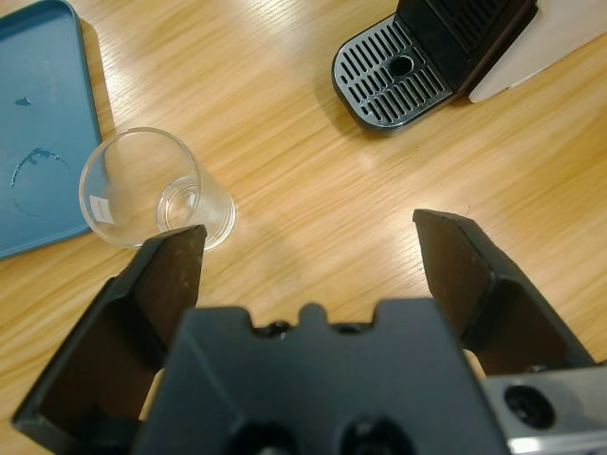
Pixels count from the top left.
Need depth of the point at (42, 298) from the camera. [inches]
9.5in.
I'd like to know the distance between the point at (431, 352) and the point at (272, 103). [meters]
0.255m.
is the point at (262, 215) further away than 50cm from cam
No.
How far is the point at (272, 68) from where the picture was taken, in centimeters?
25.4cm.
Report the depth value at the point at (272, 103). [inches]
9.9in.
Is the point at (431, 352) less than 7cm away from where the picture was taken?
Yes.
